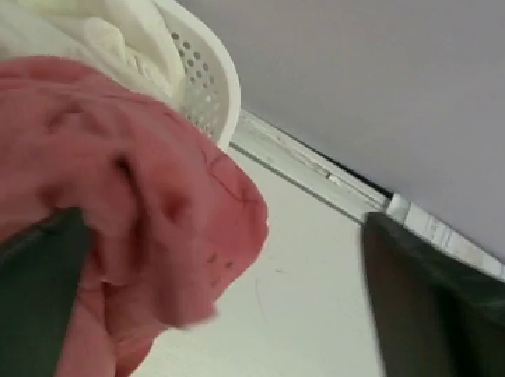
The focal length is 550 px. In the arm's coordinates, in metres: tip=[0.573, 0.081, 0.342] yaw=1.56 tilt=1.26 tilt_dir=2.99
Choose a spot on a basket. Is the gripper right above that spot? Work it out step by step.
Basket: at (210, 87)
Spot straight below the gripper: (66, 309)
Offset right in the picture ~ 0.079 m
Offset up in the picture ~ 0.167 m
Picture right, in the arm's axes = (cos(yaw), sin(yaw)) = (cos(1.56), sin(1.56)) = (0.011, 1.000)
Picture up, in the arm's axes = (-sin(yaw), cos(yaw)) = (-1.000, 0.011)
Move = offset right * picture right + offset up * picture up = 0.079 * (0.011, 1.000) + 0.167 * (-1.000, 0.011) = (-0.166, 0.081) m
Target = tip + move = (0.573, 0.081) + (-0.166, 0.081) = (0.407, 0.162) m
Distance to move = sqrt((-0.166)**2 + 0.081**2) = 0.185 m
Lined up (within 0.02 m)? 0.185 >= 0.02, so no
